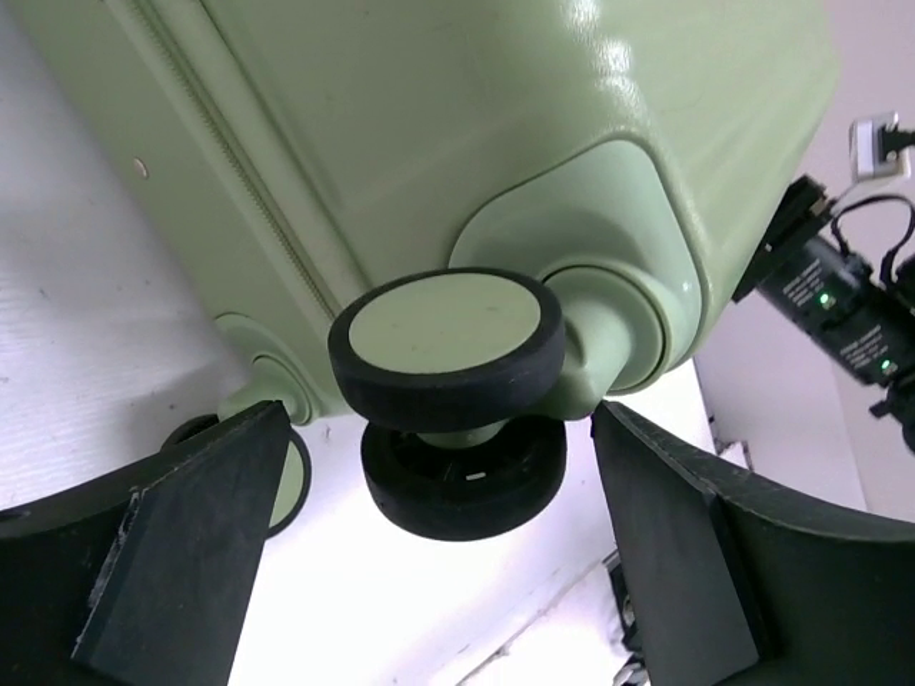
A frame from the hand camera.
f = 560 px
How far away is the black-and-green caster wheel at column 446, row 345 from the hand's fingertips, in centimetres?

3.1 cm

